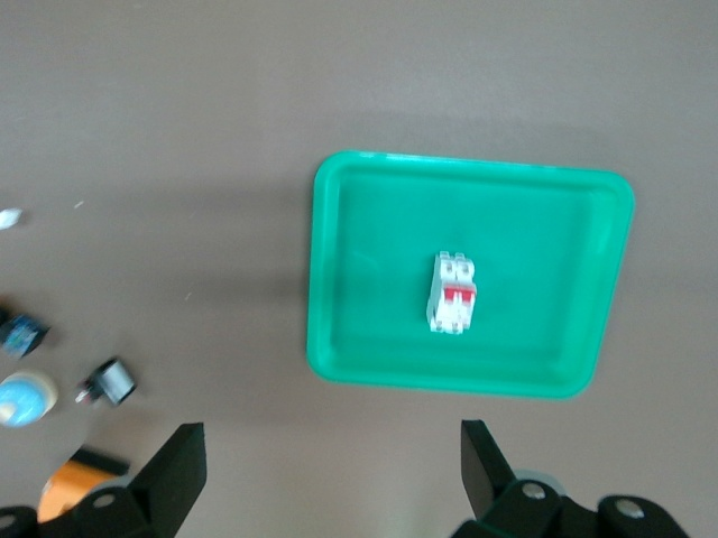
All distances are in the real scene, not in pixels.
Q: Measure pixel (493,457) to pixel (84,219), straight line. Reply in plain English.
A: The Euclidean distance from pixel (493,457) to pixel (84,219) measures 52.6 cm.
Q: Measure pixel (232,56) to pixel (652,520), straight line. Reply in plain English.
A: The Euclidean distance from pixel (232,56) to pixel (652,520) measures 48.6 cm.
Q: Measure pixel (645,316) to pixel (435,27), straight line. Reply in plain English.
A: The Euclidean distance from pixel (645,316) to pixel (435,27) measures 40.0 cm.
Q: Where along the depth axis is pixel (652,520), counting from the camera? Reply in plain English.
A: From the lens, pixel (652,520) is about 9.1 cm away.
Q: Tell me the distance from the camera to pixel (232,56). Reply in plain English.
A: Pixel (232,56) is at a depth of 44.3 cm.
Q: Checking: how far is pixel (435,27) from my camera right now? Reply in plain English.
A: Pixel (435,27) has a depth from the camera of 43.0 cm.
